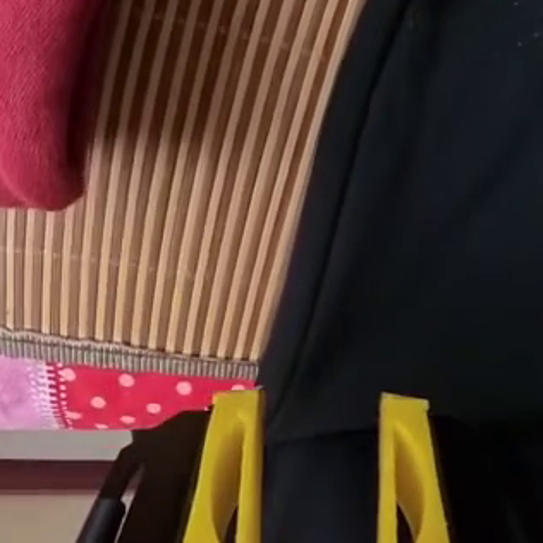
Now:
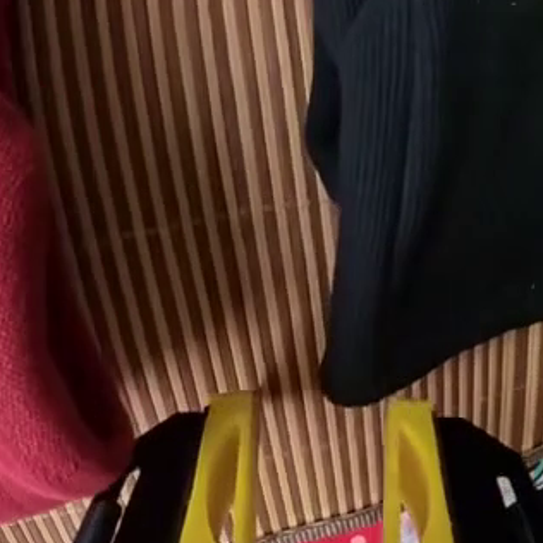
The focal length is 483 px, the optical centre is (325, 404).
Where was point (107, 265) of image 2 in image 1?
[130, 34]
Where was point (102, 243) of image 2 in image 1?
[135, 15]
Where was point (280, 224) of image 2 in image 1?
[286, 65]
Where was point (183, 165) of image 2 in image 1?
out of view
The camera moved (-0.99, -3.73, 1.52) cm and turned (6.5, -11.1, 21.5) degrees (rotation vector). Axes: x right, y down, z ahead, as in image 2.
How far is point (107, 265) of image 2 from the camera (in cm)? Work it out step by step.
Match in image 1: (130, 34)
Lens distortion: too large to triangulate
Depth ≈ 13.3 cm
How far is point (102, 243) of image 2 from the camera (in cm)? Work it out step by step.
Match in image 1: (135, 15)
Lens distortion: too large to triangulate
Depth ≈ 13.0 cm
